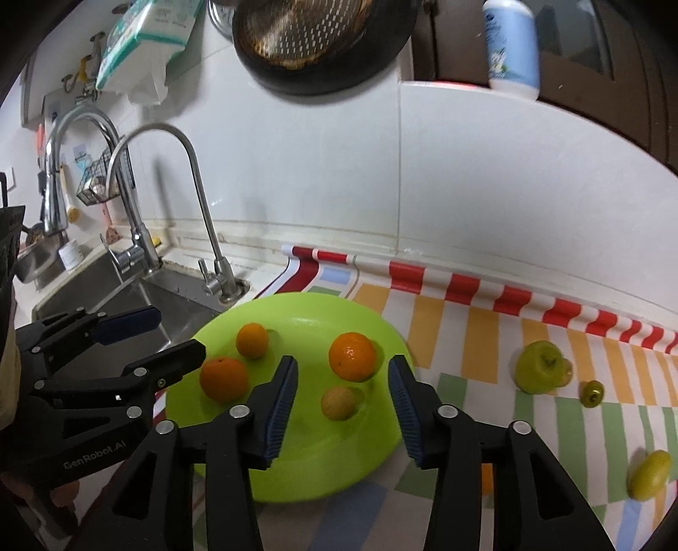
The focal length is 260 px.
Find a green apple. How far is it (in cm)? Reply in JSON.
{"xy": [539, 365], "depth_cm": 16.6}
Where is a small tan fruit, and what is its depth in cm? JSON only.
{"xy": [338, 402], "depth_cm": 17.8}
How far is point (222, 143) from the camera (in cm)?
32.5
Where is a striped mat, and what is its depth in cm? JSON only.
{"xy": [466, 339], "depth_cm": 24.8}
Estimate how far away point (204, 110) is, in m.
0.297
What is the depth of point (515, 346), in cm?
23.2
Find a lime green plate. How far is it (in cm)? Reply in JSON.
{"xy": [296, 470], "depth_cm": 14.4}
